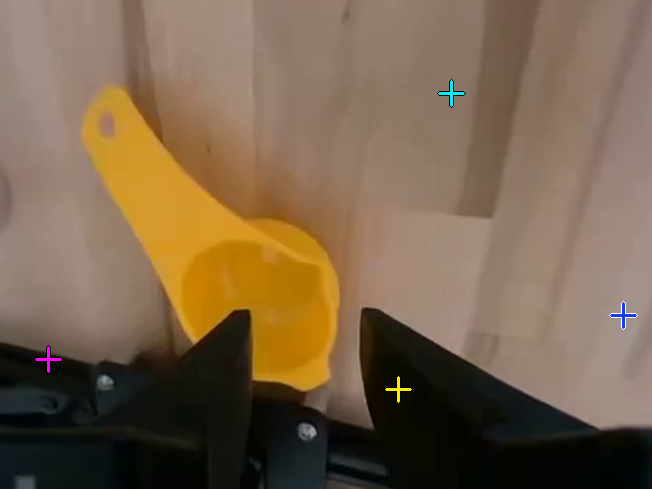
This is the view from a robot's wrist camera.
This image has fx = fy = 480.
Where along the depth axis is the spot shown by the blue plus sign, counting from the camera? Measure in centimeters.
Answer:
about 19.5 cm
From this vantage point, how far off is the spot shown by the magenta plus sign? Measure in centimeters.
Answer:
about 26.9 cm
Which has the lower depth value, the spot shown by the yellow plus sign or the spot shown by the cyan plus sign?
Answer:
the spot shown by the yellow plus sign
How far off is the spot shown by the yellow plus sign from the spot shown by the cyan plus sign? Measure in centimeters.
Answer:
about 11.9 cm
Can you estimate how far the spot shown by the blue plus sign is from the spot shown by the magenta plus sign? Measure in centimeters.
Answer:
about 29.2 cm
